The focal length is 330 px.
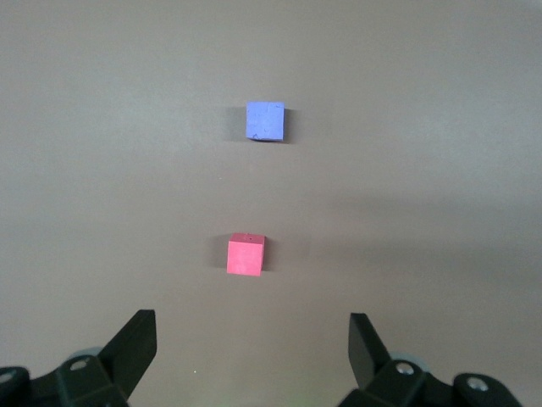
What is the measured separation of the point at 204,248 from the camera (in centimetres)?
63.4

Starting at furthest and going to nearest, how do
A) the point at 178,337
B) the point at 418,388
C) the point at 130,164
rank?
the point at 178,337
the point at 130,164
the point at 418,388

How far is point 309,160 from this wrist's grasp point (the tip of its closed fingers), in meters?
0.470

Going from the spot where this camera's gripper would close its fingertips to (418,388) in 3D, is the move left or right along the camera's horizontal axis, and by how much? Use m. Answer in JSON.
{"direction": "right", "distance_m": 0.054}

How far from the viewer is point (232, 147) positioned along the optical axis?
604 millimetres

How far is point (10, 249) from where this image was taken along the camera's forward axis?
0.644 m

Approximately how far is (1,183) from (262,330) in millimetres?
580

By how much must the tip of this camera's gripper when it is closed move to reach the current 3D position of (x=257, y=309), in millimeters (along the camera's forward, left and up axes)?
(485, 21, -141)

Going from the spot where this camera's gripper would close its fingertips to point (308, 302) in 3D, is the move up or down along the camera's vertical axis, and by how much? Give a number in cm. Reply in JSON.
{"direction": "down", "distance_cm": 12.4}

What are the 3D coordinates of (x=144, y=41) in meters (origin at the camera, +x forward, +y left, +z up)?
(0.579, 0.230, 0.295)

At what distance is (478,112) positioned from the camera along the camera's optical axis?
22.95 inches

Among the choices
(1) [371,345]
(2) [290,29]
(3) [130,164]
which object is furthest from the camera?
(3) [130,164]

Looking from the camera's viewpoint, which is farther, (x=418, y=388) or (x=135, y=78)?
(x=135, y=78)

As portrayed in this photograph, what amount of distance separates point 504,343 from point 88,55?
96.2 cm

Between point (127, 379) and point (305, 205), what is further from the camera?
point (305, 205)

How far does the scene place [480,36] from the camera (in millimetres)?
564

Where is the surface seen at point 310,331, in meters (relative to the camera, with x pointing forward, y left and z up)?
(0.653, -0.073, -0.247)

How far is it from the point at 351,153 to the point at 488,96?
26.1 cm

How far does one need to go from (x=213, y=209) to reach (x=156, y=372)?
0.369 metres

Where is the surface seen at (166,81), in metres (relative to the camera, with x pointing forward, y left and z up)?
(0.589, 0.193, 0.226)

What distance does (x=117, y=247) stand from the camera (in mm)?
638

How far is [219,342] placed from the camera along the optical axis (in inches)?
26.07

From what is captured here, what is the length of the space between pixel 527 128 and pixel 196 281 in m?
0.674

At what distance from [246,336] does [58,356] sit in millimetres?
398

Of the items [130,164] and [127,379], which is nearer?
[127,379]

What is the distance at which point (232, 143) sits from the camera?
60.2 centimetres

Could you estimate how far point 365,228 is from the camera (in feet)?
2.033
